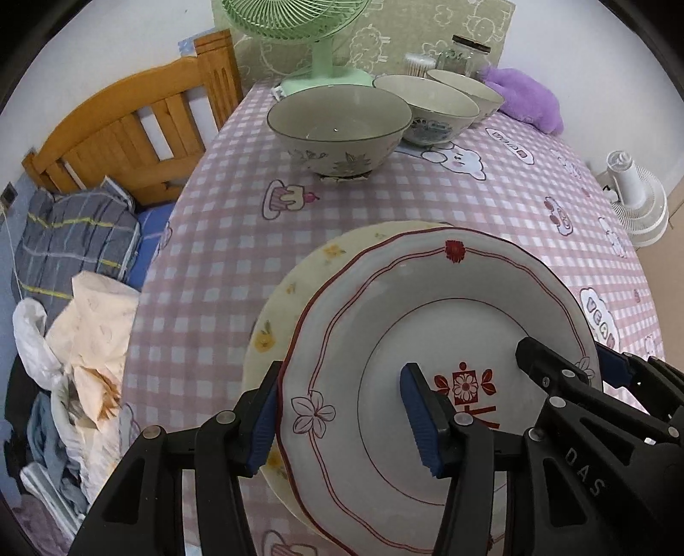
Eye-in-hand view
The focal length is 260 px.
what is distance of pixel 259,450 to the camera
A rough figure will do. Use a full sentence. The distance between the lens and pixel 259,450 is 7 cm.
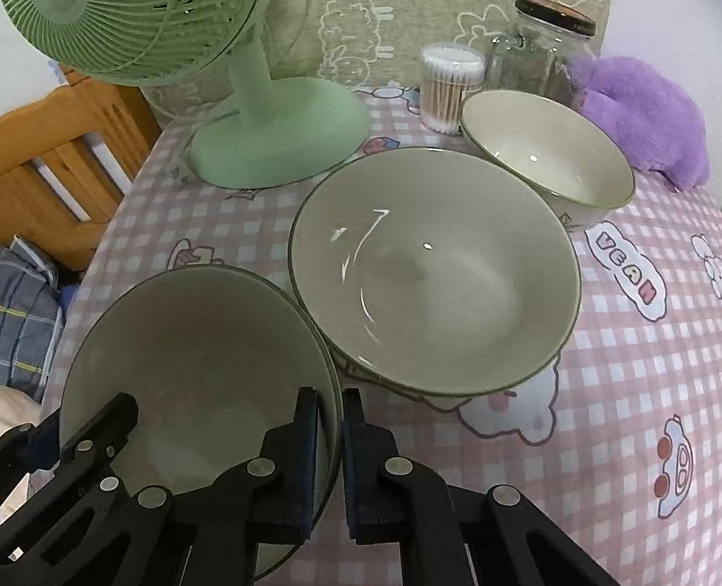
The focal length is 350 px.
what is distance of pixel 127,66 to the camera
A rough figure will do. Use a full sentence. The distance between the lens and pixel 127,66 is 13 cm.
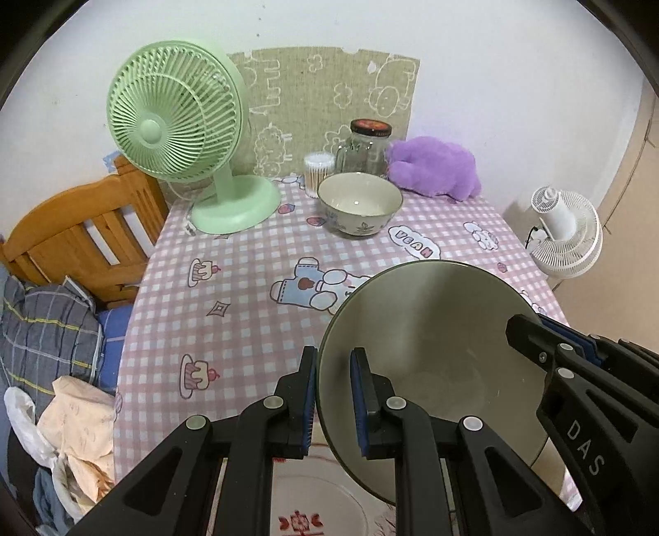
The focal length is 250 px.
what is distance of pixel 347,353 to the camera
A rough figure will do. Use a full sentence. The distance between the lens and pixel 347,353 is 11 cm.
